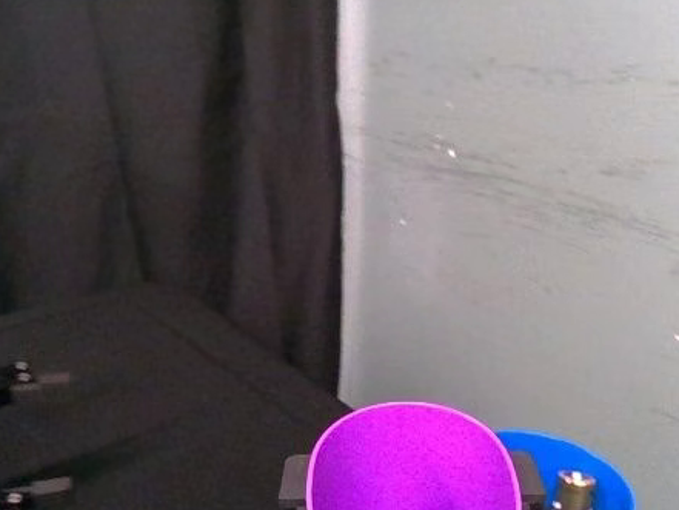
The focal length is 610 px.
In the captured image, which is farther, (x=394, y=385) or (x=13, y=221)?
(x=394, y=385)

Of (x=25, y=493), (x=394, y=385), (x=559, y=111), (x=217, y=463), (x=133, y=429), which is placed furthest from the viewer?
(x=394, y=385)

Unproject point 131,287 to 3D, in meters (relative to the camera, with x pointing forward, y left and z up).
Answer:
(0.845, 0.286, -0.045)

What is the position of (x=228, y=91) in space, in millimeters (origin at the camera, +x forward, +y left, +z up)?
(831, 148, 219)

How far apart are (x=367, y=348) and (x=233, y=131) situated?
41.7cm

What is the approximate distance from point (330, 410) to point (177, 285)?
409mm

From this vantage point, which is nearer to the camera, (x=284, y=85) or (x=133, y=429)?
(x=133, y=429)

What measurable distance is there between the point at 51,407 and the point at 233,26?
0.514m

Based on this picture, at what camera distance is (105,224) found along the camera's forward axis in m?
0.807

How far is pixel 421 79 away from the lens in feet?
2.608

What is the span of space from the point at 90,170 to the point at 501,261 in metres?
0.528

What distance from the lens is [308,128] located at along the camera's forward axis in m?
0.874

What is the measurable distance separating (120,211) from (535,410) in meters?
0.599

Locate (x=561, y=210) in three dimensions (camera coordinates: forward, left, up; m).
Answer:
(0.672, -0.249, 0.050)

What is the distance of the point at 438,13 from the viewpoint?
0.750 metres

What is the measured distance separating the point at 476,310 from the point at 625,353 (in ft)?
0.686

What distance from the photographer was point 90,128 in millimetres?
759

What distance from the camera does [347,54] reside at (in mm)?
873

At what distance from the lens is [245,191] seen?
88.7cm

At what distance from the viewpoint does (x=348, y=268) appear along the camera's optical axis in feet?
3.231

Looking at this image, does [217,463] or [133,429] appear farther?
[133,429]

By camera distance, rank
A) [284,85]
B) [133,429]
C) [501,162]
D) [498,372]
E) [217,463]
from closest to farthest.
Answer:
[217,463], [133,429], [501,162], [498,372], [284,85]

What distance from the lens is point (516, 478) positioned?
0.469ft
